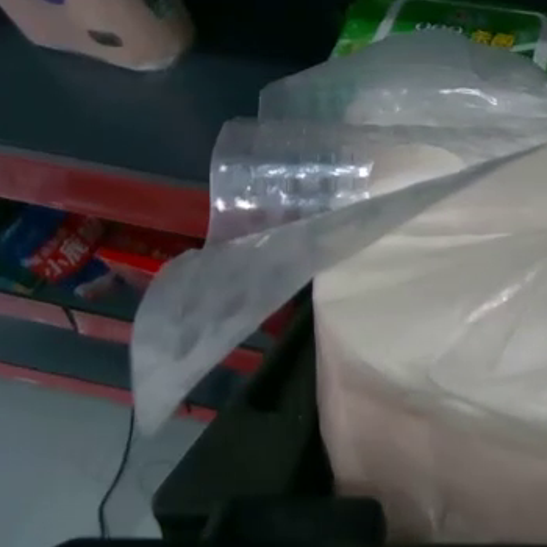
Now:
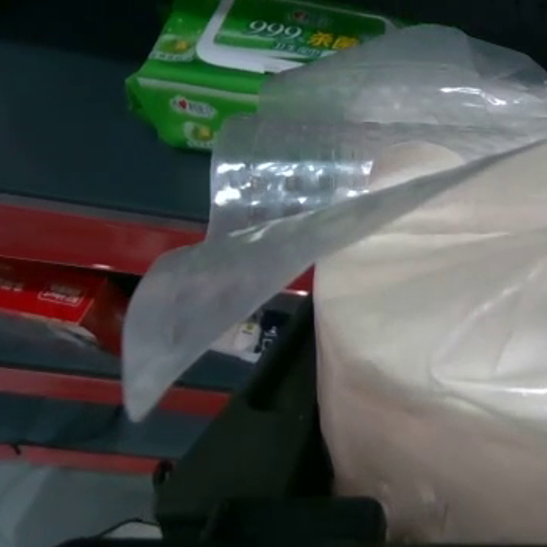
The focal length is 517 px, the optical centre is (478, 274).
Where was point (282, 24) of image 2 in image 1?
[444, 24]
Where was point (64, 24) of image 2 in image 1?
[256, 37]
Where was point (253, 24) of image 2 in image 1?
[419, 25]
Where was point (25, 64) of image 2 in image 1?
[226, 73]
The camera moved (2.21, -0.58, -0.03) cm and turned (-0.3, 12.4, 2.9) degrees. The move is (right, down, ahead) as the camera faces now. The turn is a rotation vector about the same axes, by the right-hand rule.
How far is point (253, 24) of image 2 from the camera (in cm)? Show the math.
Match in image 1: (419, 25)
Lens distortion: small
With the camera's turn undone = (419, 25) rotated by (0.3, -12.4, -2.9) degrees = (287, 15)
Parallax in x = 287 - 253 = 34 px
Pixels from centre = 287 - 478 = -191 px
Depth = (focal length * move right - pixels from centre * move ahead) / parallax = (517 * 2.21 - (-191) * (-0.03)) / 34 = (1142.57 - 5.73) / 34 = 1136.84 / 34 = 33.4 cm
